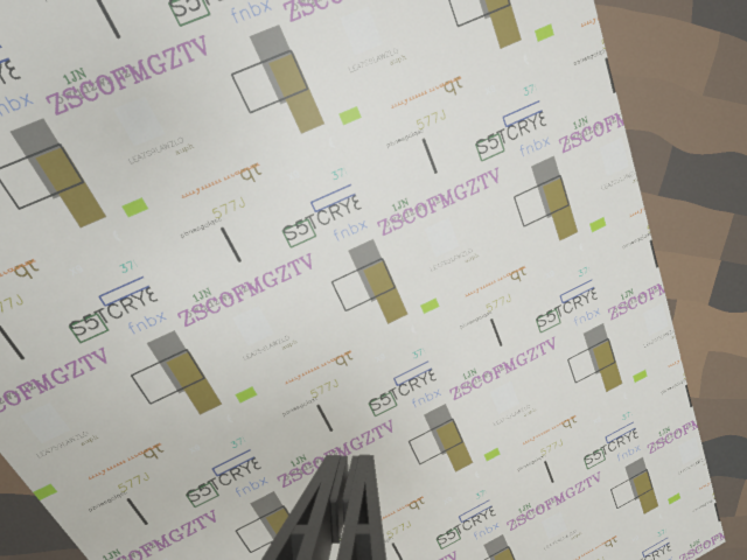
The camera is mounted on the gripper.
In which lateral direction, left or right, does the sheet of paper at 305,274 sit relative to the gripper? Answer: left
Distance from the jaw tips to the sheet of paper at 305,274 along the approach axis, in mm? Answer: 36
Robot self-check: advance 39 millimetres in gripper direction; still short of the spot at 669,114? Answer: yes
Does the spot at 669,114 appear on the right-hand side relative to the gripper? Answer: yes
